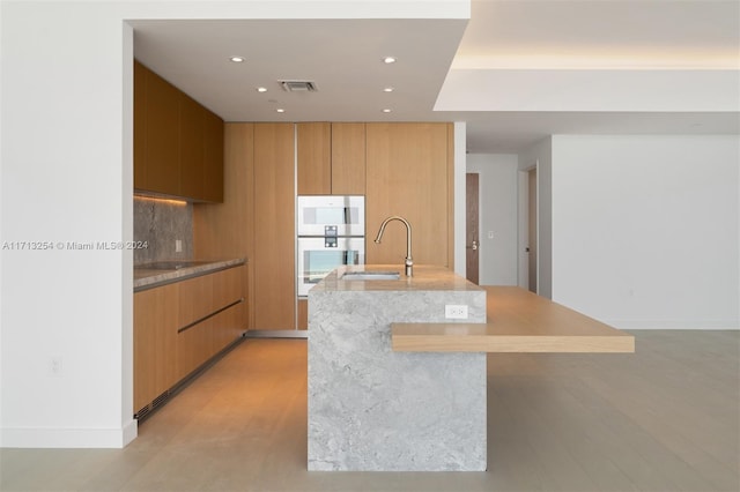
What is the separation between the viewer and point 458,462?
253 centimetres

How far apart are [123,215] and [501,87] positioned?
3548 mm

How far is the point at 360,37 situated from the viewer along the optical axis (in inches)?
123

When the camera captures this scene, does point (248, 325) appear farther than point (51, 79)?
Yes

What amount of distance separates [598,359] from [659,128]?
9.02ft

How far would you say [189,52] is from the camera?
3.38m

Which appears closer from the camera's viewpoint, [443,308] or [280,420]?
[443,308]

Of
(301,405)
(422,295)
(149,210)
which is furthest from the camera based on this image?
(149,210)

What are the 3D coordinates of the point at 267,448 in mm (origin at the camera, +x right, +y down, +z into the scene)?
(-525, 1040, 2795)

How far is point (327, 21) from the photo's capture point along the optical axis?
2.91m

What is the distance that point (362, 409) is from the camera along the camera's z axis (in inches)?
99.3

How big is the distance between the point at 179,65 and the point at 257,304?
272 centimetres

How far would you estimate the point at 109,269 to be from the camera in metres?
2.84

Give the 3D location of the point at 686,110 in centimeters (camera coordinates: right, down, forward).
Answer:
(292, -125, 503)

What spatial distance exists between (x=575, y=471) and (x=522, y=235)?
575 cm

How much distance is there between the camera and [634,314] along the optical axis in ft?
20.7

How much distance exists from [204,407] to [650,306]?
516 centimetres

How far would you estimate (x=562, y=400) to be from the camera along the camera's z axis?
3617 mm

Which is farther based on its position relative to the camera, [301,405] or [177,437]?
[301,405]

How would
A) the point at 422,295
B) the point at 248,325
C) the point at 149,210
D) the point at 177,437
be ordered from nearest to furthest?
the point at 422,295, the point at 177,437, the point at 149,210, the point at 248,325

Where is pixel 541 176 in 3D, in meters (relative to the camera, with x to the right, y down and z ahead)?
(2.12, -0.86, 6.73)

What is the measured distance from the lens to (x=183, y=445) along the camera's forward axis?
2848 millimetres

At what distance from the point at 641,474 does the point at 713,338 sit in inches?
156
